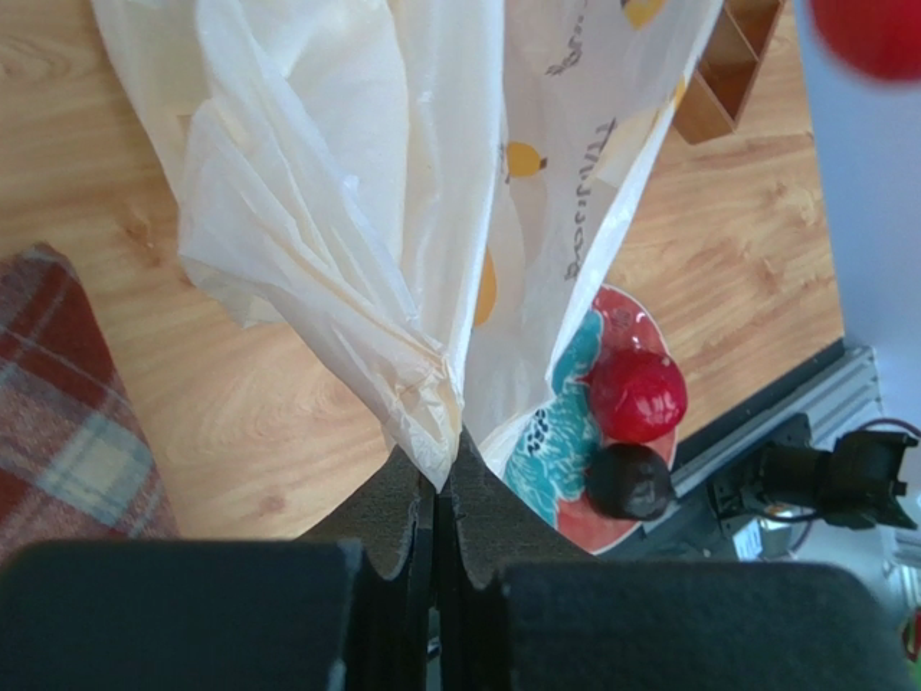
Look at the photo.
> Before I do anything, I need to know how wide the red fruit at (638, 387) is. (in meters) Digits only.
0.073
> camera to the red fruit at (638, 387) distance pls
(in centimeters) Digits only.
46.6
